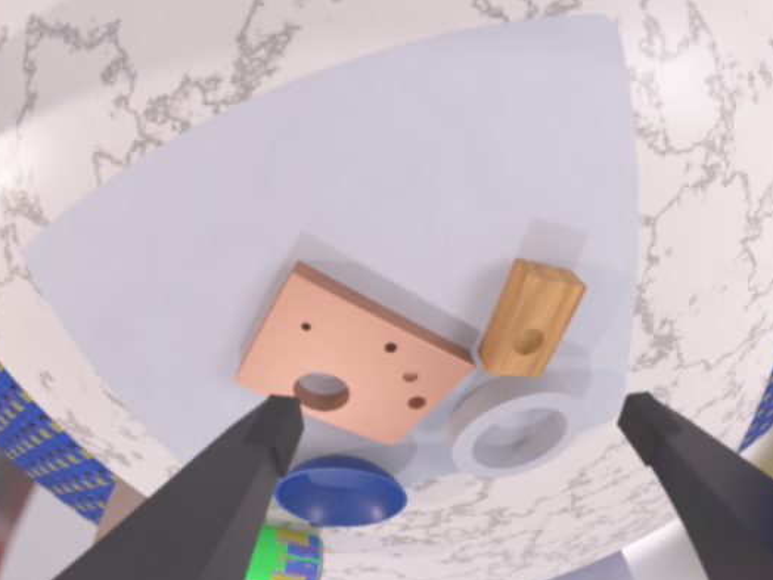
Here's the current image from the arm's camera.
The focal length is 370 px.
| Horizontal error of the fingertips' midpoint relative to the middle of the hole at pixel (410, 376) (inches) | 3.2 inches |
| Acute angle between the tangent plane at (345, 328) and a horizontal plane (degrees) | 0 deg |
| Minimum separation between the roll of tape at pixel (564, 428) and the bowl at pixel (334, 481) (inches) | 1.8 inches |
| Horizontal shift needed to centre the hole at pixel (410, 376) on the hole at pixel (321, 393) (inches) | 2.2 inches |
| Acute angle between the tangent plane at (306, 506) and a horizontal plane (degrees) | 58 deg |
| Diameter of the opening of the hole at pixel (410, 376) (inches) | 0.4 inches |
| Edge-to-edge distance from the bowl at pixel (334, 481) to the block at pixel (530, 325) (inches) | 4.4 inches |
